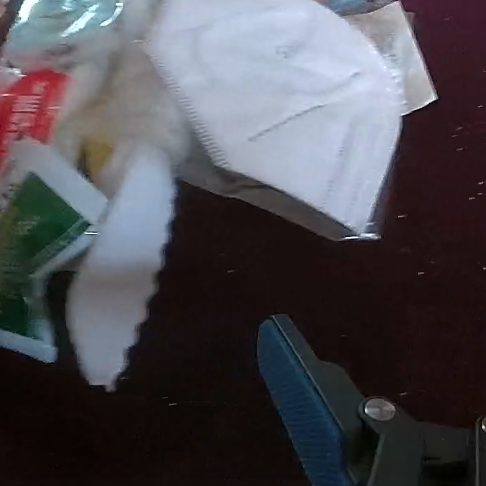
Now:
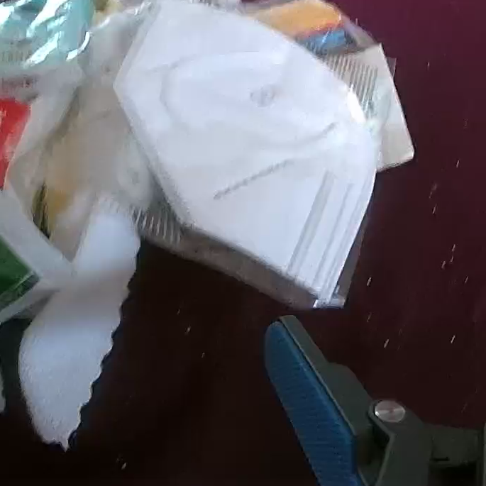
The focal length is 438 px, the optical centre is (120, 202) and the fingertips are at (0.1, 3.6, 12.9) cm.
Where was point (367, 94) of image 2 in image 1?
[388, 47]
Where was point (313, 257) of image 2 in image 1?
[346, 194]
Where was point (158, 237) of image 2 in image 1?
[196, 178]
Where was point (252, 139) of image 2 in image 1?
[281, 89]
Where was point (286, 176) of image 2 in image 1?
[314, 121]
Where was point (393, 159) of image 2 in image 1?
[417, 103]
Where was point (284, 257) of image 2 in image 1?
[318, 194]
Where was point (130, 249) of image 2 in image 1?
[170, 193]
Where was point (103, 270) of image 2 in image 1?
[144, 214]
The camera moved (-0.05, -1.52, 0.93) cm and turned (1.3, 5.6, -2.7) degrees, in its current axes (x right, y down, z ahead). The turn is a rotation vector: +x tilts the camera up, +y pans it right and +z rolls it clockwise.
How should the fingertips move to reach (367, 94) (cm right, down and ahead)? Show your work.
In image 1: (388, 47)
Lens distortion: too large to triangulate
Estimated depth ≈ 18.0 cm
Right of the camera ≈ 11.8 cm
Down from the camera ≈ -5.1 cm
Offset = (right, down, depth) - fingertips = (11.8, -5.1, 18.0) - (0.1, 3.6, 12.9) = (11.7, -8.7, 5.1) cm
Is that point where the fingertips would close? no
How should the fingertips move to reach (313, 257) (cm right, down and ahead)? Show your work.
In image 1: (346, 194)
Lens distortion: too large to triangulate
Estimated depth ≈ 13.9 cm
Right of the camera ≈ 6.6 cm
Down from the camera ≈ 1.9 cm
Offset = (right, down, depth) - fingertips = (6.6, 1.9, 13.9) - (0.1, 3.6, 12.9) = (6.5, -1.7, 1.0) cm
Is that point where the fingertips would close? no
